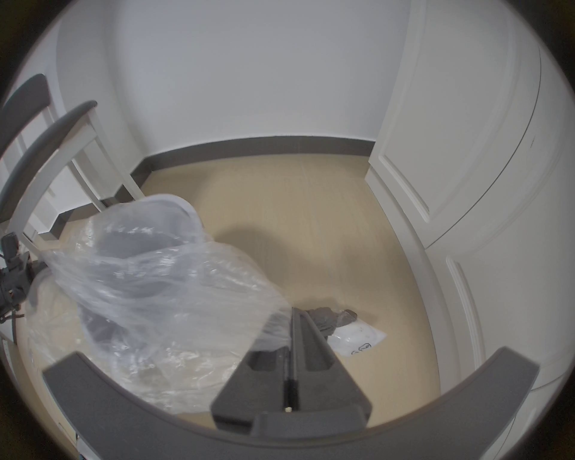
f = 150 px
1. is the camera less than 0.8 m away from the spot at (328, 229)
yes
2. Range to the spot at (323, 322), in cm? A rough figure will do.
23 cm
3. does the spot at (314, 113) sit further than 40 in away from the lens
no
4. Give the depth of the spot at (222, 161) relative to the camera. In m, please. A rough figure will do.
0.67 m
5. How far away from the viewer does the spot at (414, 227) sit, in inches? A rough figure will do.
14 in
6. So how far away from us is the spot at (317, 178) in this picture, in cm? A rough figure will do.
60 cm
